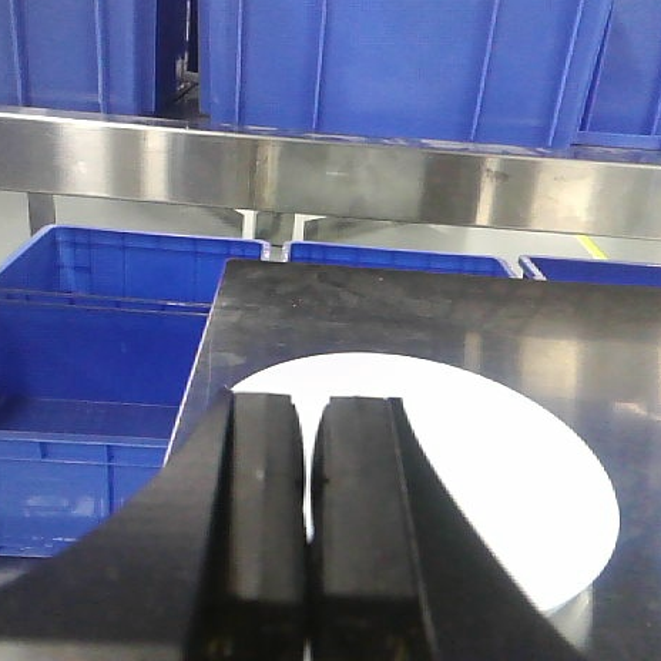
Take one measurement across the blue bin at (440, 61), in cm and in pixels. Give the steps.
Physical size ≈ 31.7 cm
Opposite edges: (201, 61), (594, 61)
Size in pixels = 594 - 201 = 393 px
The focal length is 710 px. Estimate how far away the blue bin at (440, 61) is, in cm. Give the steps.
Depth = focal length · physical size / size in pixels = 710 · 31.7 / 393 = 57.3 cm
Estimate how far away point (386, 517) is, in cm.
8.3
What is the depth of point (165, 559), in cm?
7.1
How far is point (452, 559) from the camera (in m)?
0.076
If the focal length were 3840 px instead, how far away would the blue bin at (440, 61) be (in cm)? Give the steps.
Depth = focal length · physical size / size in pixels = 3840 · 31.7 / 393 = 309.7 cm
